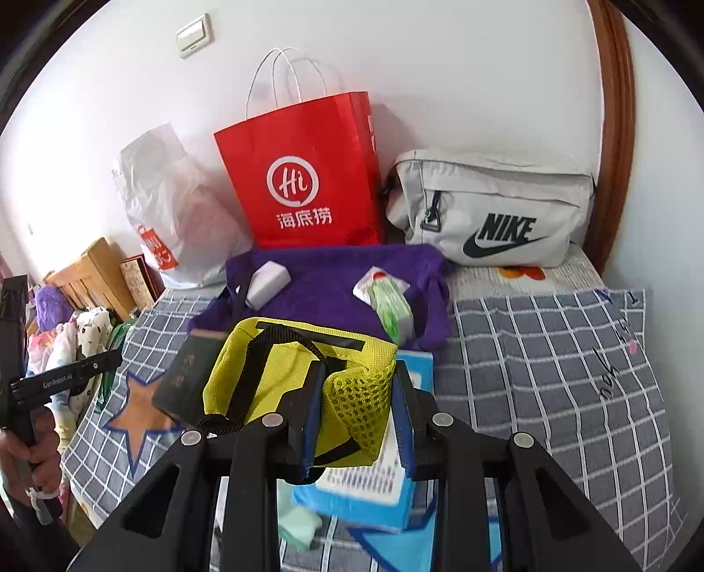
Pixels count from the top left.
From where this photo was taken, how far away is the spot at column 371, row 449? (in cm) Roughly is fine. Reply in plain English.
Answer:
The spot at column 371, row 449 sits 10 cm from the camera.
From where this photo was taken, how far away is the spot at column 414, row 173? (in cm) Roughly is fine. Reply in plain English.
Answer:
The spot at column 414, row 173 sits 36 cm from the camera.
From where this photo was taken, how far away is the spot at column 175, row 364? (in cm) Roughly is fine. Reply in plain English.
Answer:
The spot at column 175, row 364 sits 27 cm from the camera.
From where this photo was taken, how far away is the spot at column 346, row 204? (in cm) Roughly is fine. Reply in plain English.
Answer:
The spot at column 346, row 204 sits 40 cm from the camera.
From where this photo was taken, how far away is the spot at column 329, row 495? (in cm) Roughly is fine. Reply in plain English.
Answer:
The spot at column 329, row 495 sits 16 cm from the camera.
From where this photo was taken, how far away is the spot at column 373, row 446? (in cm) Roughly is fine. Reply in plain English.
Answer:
The spot at column 373, row 446 sits 10 cm from the camera.
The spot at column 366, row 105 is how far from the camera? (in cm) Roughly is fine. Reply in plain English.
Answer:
The z-distance from the camera to the spot at column 366, row 105 is 35 cm.
